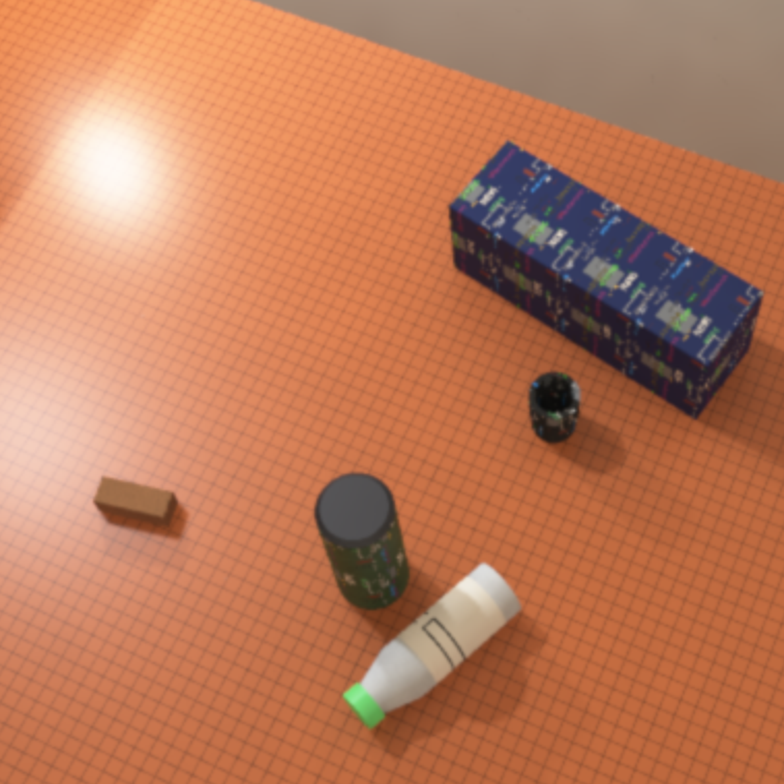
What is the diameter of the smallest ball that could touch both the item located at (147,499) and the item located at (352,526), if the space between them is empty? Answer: 13.2 cm
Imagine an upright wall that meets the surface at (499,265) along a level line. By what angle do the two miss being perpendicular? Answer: 90°
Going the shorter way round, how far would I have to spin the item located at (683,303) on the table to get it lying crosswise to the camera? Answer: 38°
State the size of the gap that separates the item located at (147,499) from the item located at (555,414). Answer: 26.9 cm
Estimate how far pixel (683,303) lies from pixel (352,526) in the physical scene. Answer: 29.8 cm
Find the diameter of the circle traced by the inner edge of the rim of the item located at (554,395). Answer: 3.0 cm
